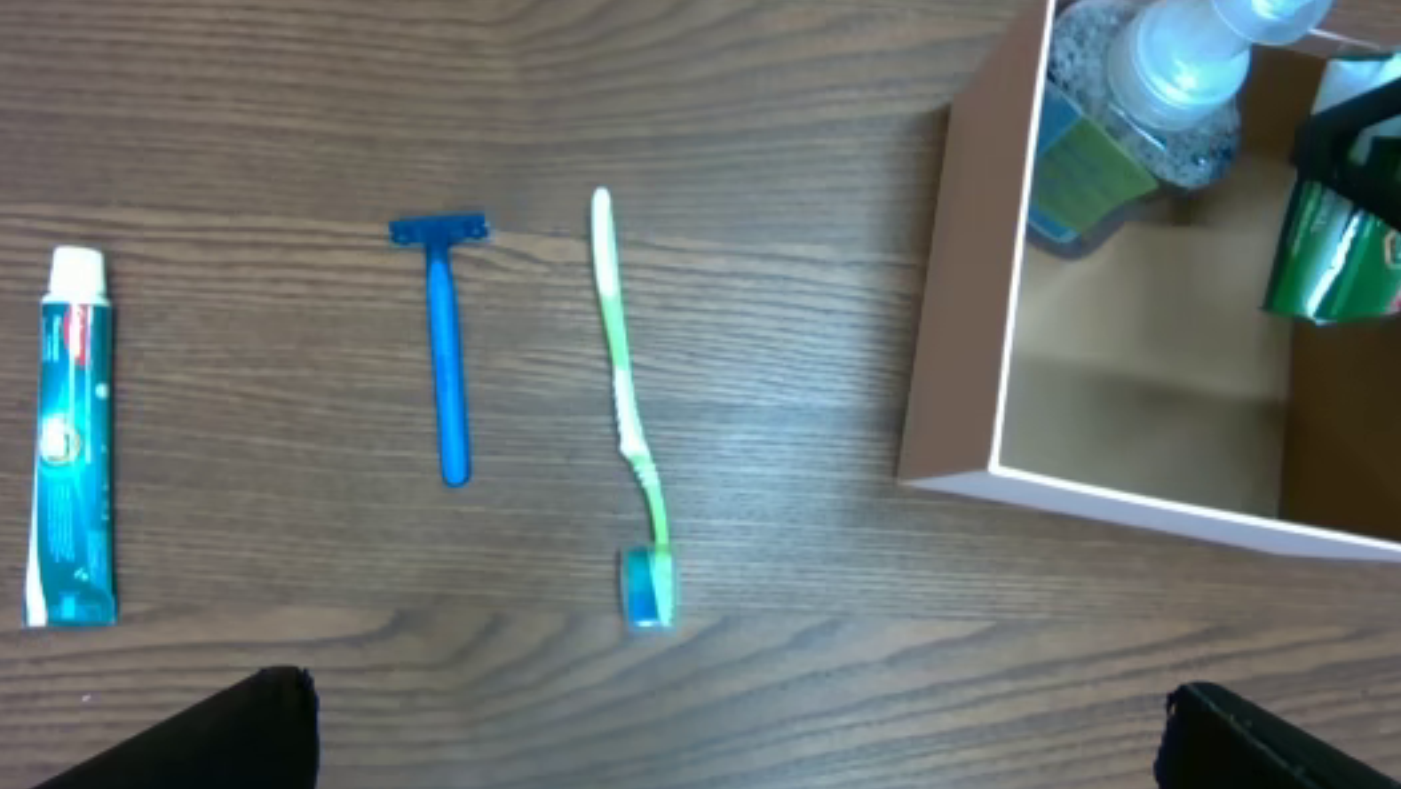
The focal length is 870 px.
Left or right: which direction should I push the toothpaste tube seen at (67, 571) to widen its gap from the photo's centre line?

left

If the photo were rotated 360 degrees, which side would the toothpaste tube end up on, left or right?

left

To look directly at the box seen at (1133, 403), should a person sharing the camera's viewpoint turn left or right?

right

